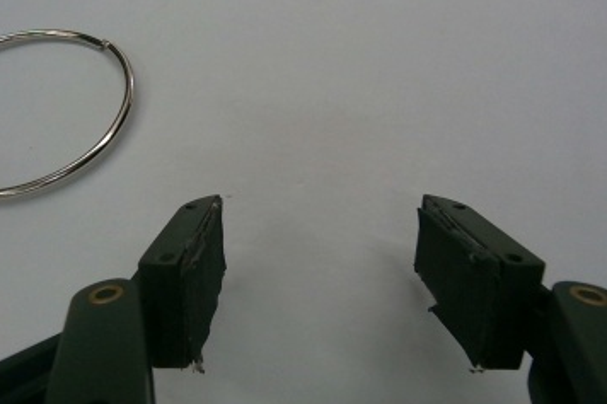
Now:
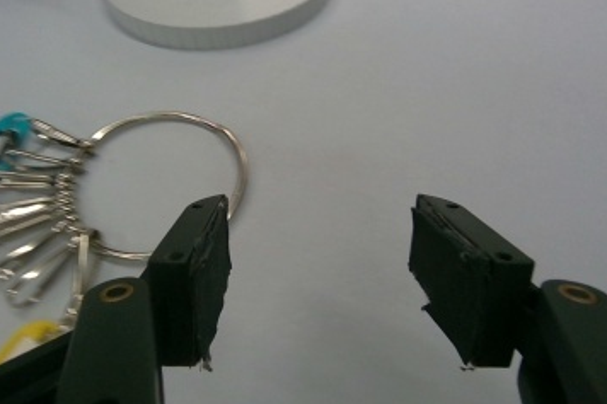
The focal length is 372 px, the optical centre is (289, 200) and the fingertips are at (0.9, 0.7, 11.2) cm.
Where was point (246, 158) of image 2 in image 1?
[135, 76]
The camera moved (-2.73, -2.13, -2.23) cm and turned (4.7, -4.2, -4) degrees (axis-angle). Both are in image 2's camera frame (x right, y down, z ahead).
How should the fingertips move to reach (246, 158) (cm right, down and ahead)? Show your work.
In image 1: (135, 76)
Lens distortion: small
Corrected for the turn = (135, 76) rotated by (-4.7, 4.2, 4) degrees = (177, 103)
Disparity in x = 177 - 246 = -69 px
Pixels from centre = 177 - 289 = -112 px
Depth = (focal length · move right - pixels from centre · move ahead) / disparity = (372 · (-2.73) - (-112) · (-2.23)) / (-69) = (-1015.56 - 249.76) / (-69) = -1265.32 / (-69) = 18.3 cm
Right of the camera = (x - centre x) · depth / focal length = (246 - 289) · 18.3 / 372 = -2.1 cm
Down from the camera = (y - centre y) · depth / focal length = (158 - 200) · 18.3 / 372 = -2.1 cm
Offset = (right, down, depth) - fingertips = (-2.1, -2.1, 18.3) - (0.9, 0.7, 11.2) = (-3.0, -2.8, 7.1) cm
Between the fingers? no
